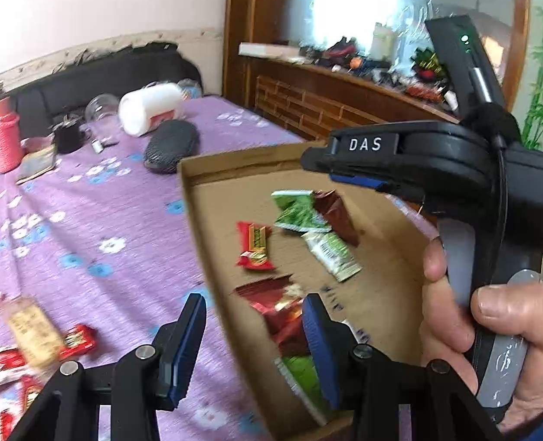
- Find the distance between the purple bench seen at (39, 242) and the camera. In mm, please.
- 210 mm
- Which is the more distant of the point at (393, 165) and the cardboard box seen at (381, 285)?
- the cardboard box seen at (381, 285)
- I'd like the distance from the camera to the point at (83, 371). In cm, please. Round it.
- 6 cm
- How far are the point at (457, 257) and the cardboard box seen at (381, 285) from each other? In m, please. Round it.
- 0.13 m
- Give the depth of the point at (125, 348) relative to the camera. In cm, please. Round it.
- 16 cm
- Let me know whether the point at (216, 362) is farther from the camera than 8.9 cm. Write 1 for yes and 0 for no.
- 1
